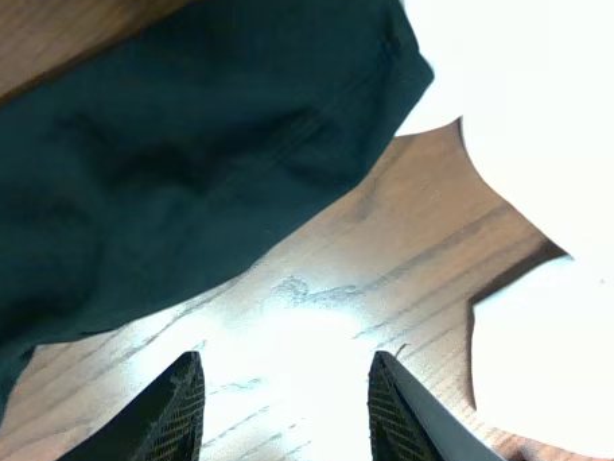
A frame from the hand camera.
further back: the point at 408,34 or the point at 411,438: the point at 408,34
